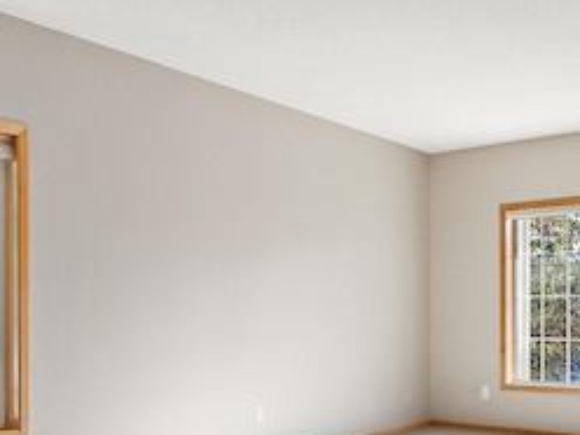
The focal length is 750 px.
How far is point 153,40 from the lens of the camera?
190 inches

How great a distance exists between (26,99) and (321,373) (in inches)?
122

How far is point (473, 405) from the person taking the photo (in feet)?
23.0

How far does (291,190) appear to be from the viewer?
6.16 meters

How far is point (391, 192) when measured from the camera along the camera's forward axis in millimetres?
7185

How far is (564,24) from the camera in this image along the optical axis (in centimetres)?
424

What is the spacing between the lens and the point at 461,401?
23.4ft

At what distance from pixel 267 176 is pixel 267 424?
6.28ft

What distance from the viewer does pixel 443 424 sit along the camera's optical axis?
7187 mm

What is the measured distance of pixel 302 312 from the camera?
20.1 ft

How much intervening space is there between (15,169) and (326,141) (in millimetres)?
2782

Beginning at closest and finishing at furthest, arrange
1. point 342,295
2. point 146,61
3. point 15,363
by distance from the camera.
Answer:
point 15,363
point 146,61
point 342,295

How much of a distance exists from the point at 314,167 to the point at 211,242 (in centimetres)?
135

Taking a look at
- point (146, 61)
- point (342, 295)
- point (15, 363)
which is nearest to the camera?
point (15, 363)

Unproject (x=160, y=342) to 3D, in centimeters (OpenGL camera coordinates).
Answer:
(-84, -84, -504)

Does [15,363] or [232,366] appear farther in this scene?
[232,366]

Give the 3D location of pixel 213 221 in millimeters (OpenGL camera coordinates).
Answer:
(-523, -43, -5510)

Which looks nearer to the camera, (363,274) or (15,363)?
(15,363)

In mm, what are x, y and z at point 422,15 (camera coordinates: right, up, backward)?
(735, 1088, -4220)

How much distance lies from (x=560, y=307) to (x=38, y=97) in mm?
4669

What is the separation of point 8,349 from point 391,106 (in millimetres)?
3322

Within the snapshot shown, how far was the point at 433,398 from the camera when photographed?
7.36 metres

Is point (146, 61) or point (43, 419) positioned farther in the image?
point (146, 61)
